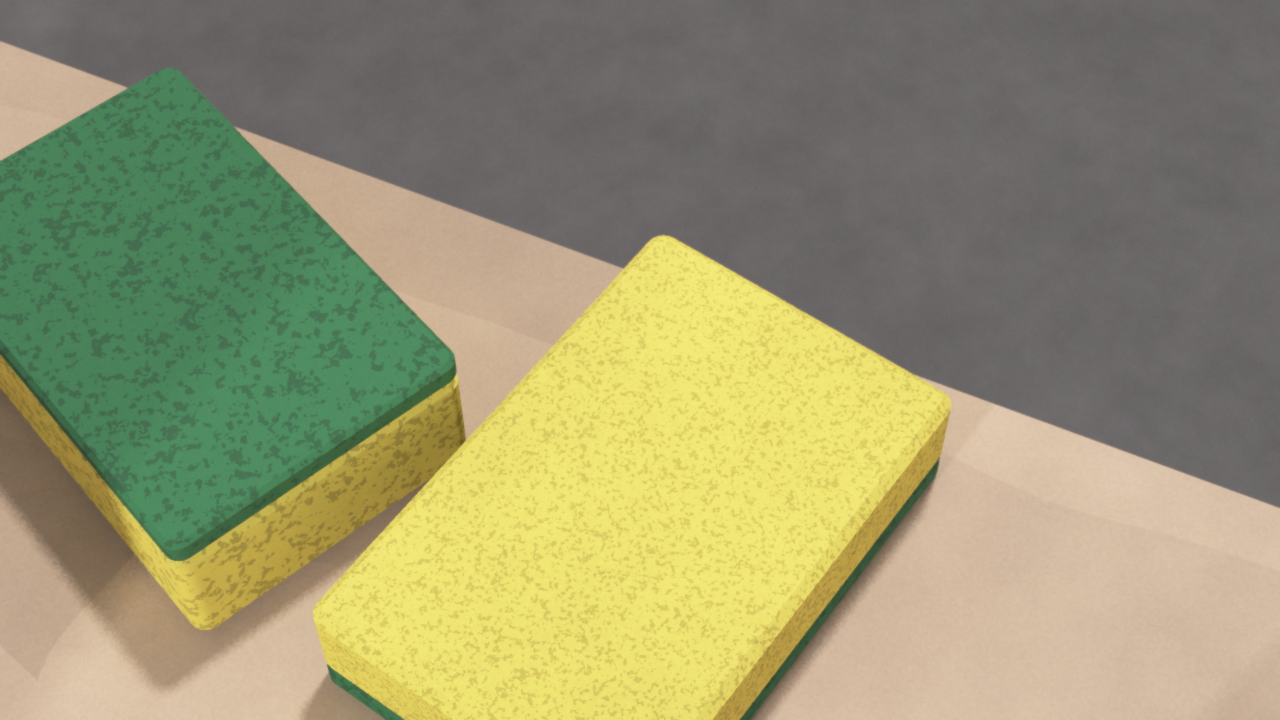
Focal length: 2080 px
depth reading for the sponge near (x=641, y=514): 38 centimeters
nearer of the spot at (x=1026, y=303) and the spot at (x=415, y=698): The spot at (x=415, y=698)
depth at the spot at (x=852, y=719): 38 centimeters
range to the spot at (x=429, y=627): 36 centimeters
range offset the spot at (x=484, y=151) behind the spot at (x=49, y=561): 113 centimeters
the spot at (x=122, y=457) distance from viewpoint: 38 centimeters
